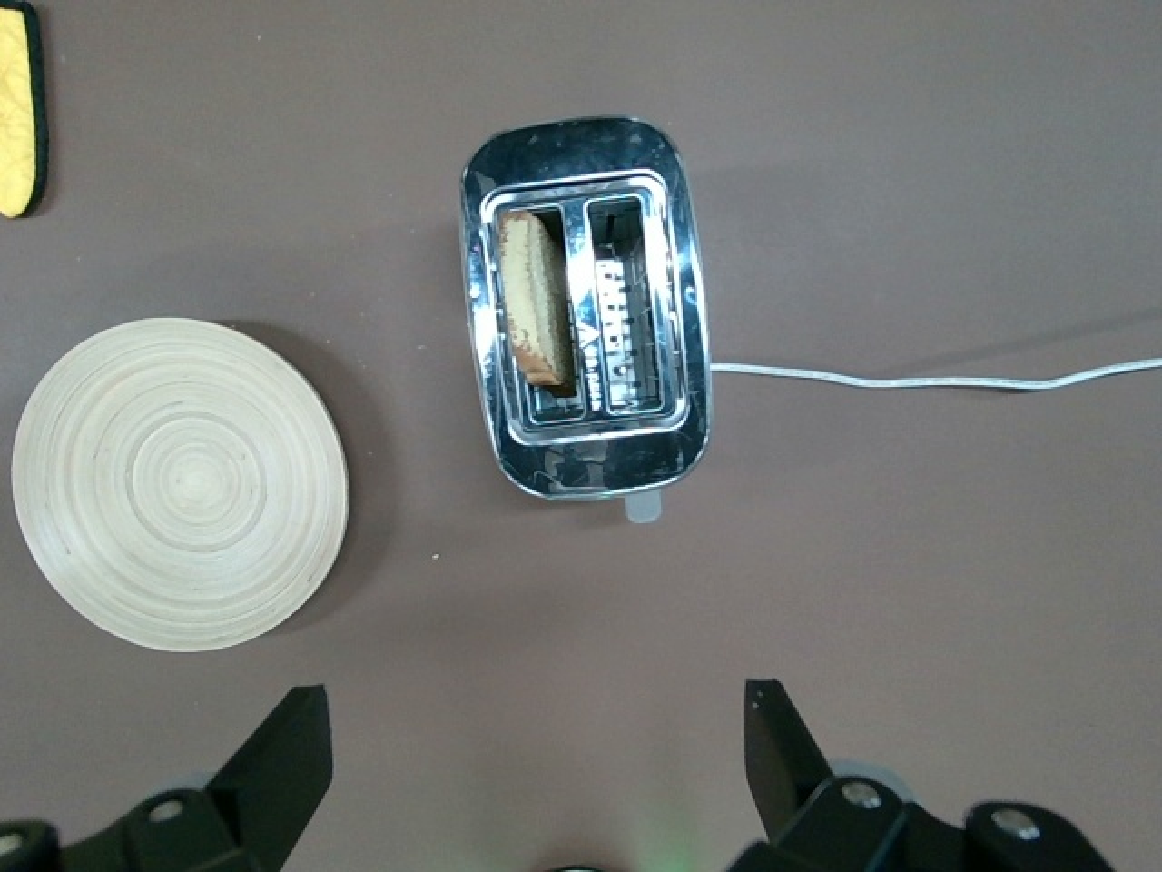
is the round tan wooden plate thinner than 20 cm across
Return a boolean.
false
